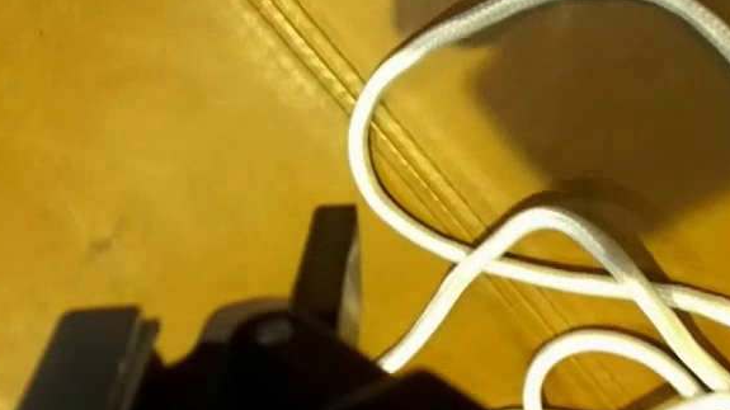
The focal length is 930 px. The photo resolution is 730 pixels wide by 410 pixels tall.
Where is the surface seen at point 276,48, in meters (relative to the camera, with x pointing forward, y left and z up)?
(0.294, 0.028, 0.049)

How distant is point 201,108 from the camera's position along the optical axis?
31.1 centimetres

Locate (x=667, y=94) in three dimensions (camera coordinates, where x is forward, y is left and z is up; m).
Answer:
(0.260, -0.087, 0.032)

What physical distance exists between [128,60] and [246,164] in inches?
2.01

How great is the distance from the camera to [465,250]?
11.84 inches

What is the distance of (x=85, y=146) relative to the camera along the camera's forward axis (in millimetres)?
327

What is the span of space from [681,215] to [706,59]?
50 millimetres

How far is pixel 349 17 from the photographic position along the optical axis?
0.925 ft

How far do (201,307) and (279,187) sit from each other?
0.058 m

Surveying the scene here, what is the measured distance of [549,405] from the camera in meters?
0.322

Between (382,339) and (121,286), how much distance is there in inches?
3.79

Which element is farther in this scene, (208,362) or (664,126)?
(664,126)

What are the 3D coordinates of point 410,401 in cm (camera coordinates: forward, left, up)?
(9.7, -0.5, -2.0)

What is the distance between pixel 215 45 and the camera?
0.300m

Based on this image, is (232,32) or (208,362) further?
(232,32)

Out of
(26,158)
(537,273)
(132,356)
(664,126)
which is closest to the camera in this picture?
(132,356)

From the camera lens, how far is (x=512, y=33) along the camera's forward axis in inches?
10.51

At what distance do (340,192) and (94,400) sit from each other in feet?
0.683

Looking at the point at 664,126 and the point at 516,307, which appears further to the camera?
the point at 516,307

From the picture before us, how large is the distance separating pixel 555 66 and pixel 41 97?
0.570 feet

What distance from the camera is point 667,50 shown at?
0.833 ft

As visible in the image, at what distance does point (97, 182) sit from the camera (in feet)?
1.088

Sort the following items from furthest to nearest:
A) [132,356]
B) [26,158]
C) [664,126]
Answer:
[26,158], [664,126], [132,356]
